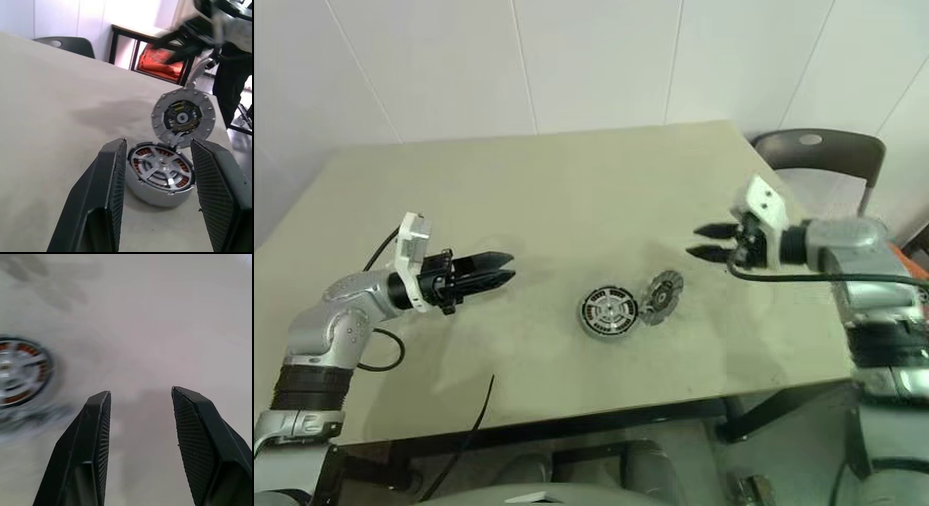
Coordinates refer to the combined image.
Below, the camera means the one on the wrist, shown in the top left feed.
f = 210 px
Measure the straight-line distance from the spot at [110, 131] to the silver spoked rotor seen at [160, 170].
Answer:
approx. 0.133 meters
Between the spot at [110, 131] and the spot at [74, 166], which is further from where the shot was taken?
Answer:
the spot at [110, 131]
Compared with the spot at [33, 15], is the silver spoked rotor seen at [160, 170] farther from the camera? Write 1 for yes and 0 for no.
Answer:
0
The spot at [175, 122] and the spot at [12, 196]: which one is nearer to the camera?
Answer:
the spot at [12, 196]
Distance from the spot at [175, 122] to the spot at [74, 166]?
Answer:
approx. 0.141 meters
What's the distance from my viewpoint to the spot at [83, 122]?
Answer:
approx. 0.363 meters
Using depth, how far is the spot at [114, 115] from the spot at [33, 15]?
Answer:
approx. 0.733 meters
how far apart the spot at [12, 196] and the spot at [83, 122]
Answer:
approx. 0.172 meters
